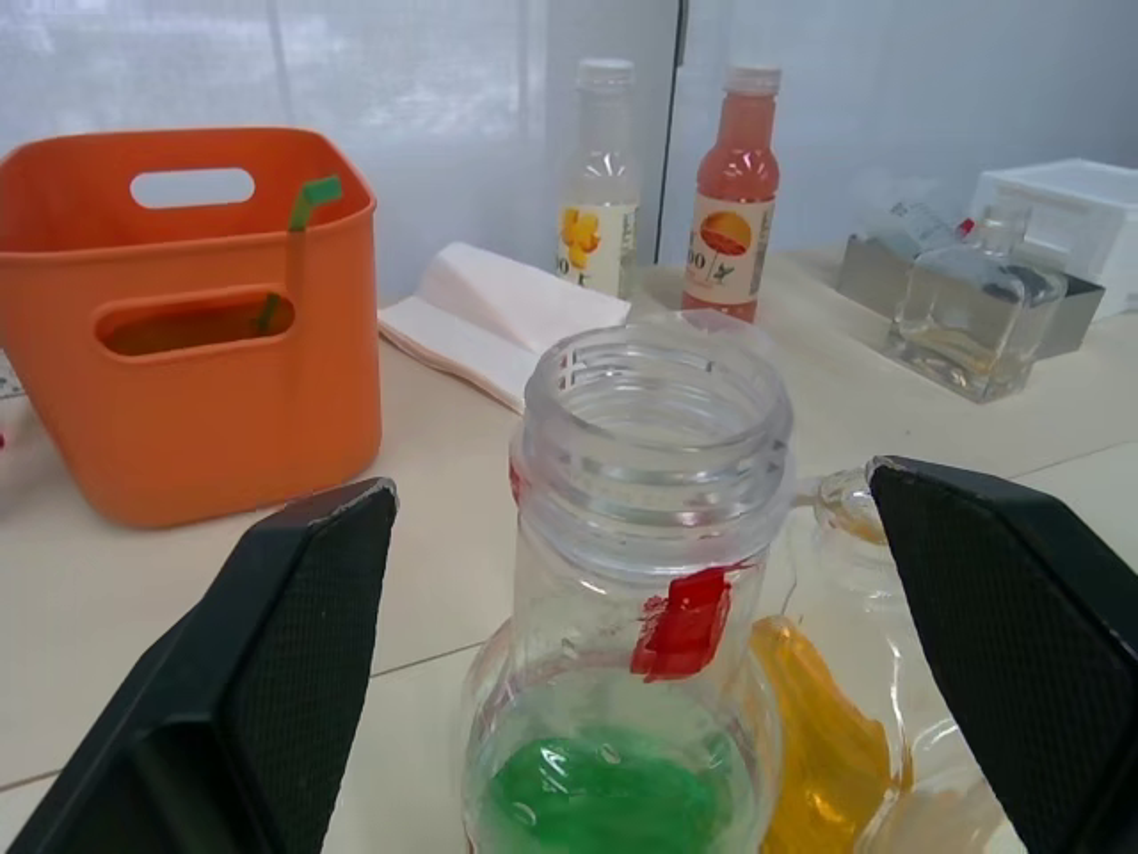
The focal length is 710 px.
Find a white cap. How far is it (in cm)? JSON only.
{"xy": [744, 79], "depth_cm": 49.8}
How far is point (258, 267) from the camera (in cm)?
29.9
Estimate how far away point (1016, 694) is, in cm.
7.0
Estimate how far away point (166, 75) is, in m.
0.561
